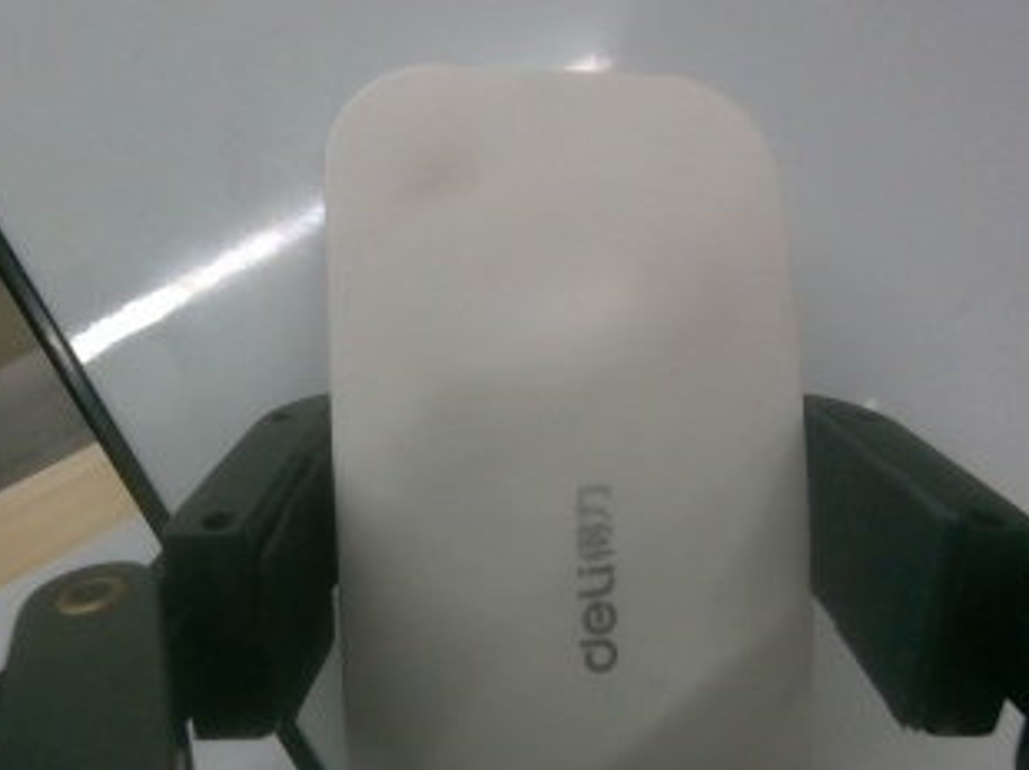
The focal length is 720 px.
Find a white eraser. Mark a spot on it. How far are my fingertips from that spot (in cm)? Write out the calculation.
Where the fingertips would meet: pixel (563, 439), depth ≈ 11.2 cm
White eraser: pixel (569, 376), depth ≈ 9.0 cm
Forward = object depth - fingertip depth = 9.0 - 11.2 = -2.2 cm
Right of the fingertips ≈ -0.1 cm
Down from the fingertips ≈ -0.9 cm
Straight-line distance = √(forward² + right² + down²) = √((-2.2)² + (-0.1)² + (-0.9)²) = 2.4 cm
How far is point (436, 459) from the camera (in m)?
0.087
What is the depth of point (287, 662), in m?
0.075
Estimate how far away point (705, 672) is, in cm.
8.9
